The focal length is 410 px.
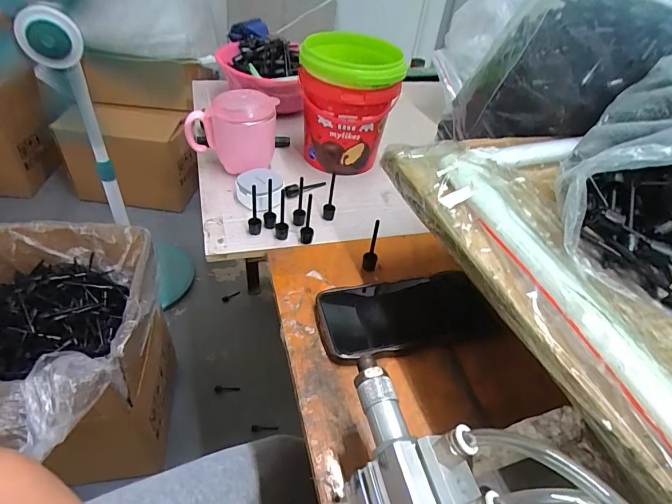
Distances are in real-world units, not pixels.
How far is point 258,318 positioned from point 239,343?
9.8cm

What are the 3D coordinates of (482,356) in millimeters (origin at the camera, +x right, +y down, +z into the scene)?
(135, 97, 376)

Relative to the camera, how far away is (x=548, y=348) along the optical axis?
0.724 feet

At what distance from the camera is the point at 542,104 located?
16.46 inches

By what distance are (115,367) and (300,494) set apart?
38.0 cm

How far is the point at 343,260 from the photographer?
44.4 centimetres

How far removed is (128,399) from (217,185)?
0.439m

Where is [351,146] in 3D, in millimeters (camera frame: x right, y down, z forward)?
(21, -142, 548)

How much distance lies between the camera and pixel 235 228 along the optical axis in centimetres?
47.8

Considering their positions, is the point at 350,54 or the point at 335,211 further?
the point at 350,54

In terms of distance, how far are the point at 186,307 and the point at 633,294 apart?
121.7 centimetres

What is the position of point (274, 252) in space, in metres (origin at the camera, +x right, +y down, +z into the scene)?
(-0.069, 0.001, 0.450)

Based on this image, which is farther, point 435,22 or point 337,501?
point 435,22

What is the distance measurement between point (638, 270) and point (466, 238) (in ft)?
0.351

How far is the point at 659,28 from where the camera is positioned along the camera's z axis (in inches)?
15.11

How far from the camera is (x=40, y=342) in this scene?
0.747 metres

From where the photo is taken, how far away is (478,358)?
1.234 feet

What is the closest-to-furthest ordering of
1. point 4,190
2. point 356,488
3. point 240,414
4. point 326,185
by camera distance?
point 356,488 < point 326,185 < point 240,414 < point 4,190

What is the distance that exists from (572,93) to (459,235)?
226 millimetres

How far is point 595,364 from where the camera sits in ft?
0.666

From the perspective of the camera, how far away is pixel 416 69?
97.6 cm

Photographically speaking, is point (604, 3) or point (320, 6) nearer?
point (604, 3)

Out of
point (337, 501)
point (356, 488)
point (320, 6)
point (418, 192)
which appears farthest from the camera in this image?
point (320, 6)
